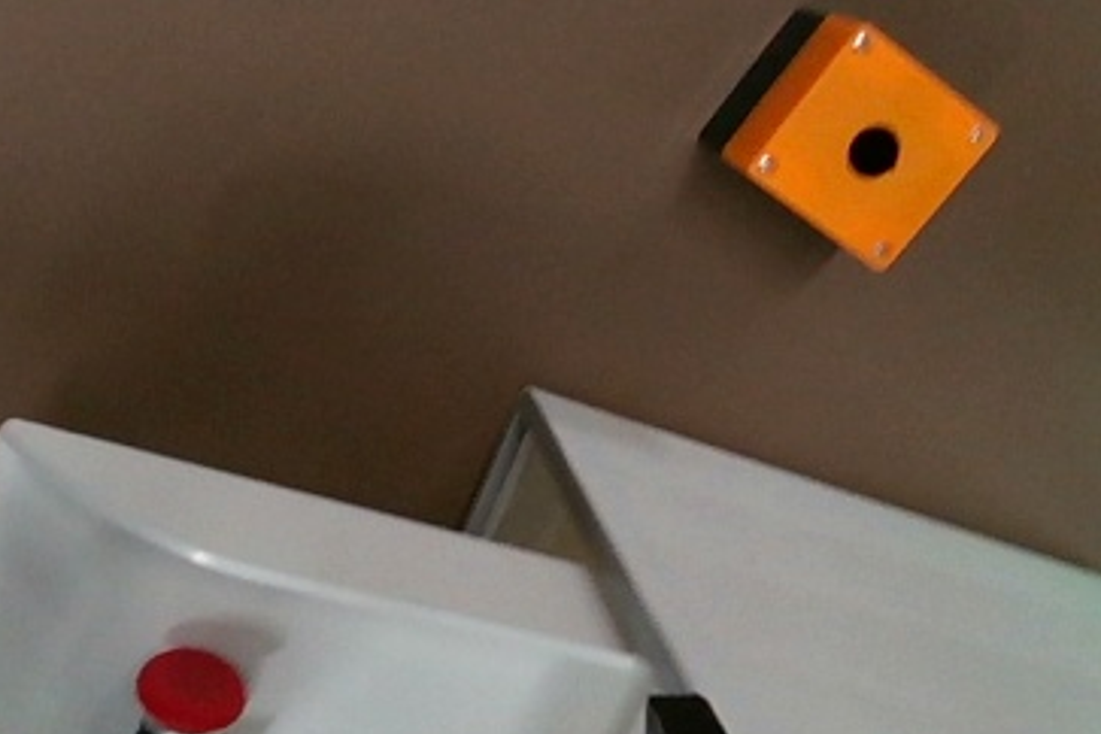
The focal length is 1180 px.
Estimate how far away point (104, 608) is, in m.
0.413
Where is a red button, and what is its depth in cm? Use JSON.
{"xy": [186, 726], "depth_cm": 40.0}
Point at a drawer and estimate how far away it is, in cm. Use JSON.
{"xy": [56, 565], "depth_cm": 40.5}
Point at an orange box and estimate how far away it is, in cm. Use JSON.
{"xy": [856, 141], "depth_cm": 48.0}
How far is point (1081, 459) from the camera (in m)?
0.603
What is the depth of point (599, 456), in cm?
50.3
